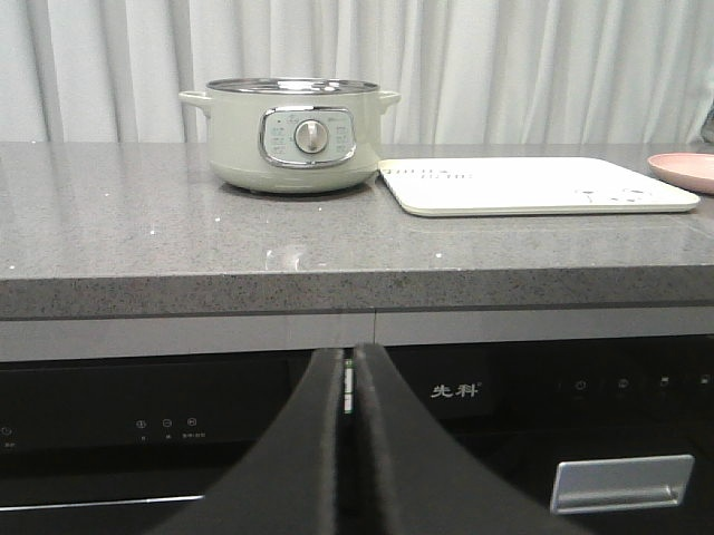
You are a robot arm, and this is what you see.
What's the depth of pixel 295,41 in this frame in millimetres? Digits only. 1041
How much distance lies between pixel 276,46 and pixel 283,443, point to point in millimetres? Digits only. 1036
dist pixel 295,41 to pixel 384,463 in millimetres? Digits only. 1055
